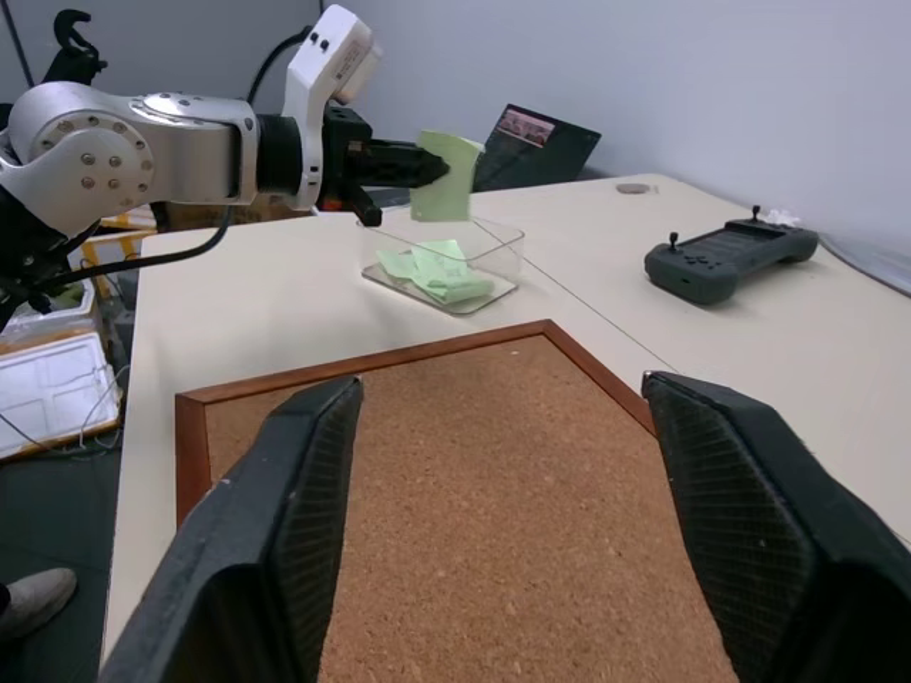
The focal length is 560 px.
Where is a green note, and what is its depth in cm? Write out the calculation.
Pixel: (444, 199)
Edges: (434, 221), (452, 136)
Size in pixels = √((452 - 434)² + (221 - 136)²) = 87 px
Actual size ≈ 6.2 cm
Depth = focal length × actual size / size in pixels = 560 × 6.2 / 87 = 39.9 cm
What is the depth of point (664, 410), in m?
0.095
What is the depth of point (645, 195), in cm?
84.4
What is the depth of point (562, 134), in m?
1.138
